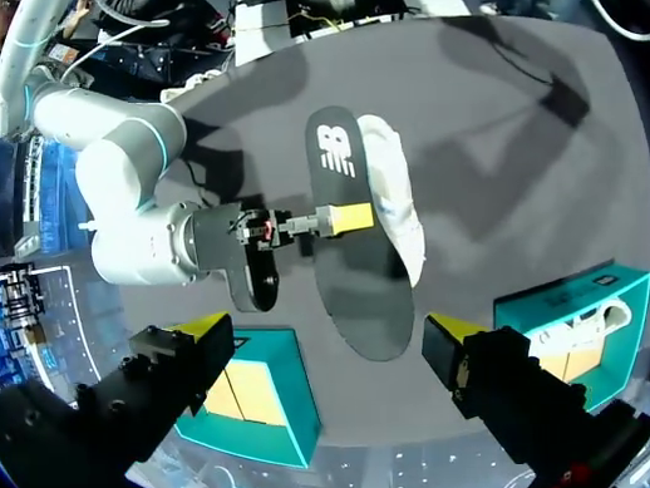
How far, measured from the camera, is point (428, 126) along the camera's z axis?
42.6cm

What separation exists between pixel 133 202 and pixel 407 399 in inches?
23.96

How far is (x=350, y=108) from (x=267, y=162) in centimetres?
19.6

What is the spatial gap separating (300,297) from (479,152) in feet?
1.46

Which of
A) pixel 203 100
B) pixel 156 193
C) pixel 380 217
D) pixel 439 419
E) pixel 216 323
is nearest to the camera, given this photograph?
pixel 216 323

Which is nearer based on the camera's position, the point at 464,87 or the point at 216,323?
the point at 216,323

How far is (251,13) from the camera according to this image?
27.28 inches

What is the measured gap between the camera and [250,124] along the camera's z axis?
0.51 meters

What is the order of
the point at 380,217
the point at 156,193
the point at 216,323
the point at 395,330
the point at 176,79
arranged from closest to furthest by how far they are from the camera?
the point at 216,323
the point at 395,330
the point at 380,217
the point at 156,193
the point at 176,79

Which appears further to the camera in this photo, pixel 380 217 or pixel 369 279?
pixel 380 217

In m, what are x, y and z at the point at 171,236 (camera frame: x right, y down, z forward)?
(-0.166, -0.005, 0.253)

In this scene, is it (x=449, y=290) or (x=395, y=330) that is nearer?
(x=395, y=330)

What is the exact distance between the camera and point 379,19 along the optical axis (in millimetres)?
613

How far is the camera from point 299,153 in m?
0.49

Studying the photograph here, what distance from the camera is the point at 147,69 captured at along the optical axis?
1452 mm

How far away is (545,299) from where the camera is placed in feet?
1.19

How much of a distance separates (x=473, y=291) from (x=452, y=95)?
1.236 ft

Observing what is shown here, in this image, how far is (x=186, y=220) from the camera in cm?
26.3

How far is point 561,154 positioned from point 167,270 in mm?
695

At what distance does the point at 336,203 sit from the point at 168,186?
21.00 inches

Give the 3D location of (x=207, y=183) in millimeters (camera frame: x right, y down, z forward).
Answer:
(-267, -131, 549)

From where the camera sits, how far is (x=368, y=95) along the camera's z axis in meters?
0.45

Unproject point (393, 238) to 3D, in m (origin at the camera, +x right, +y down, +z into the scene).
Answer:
(0.098, -0.007, 0.375)
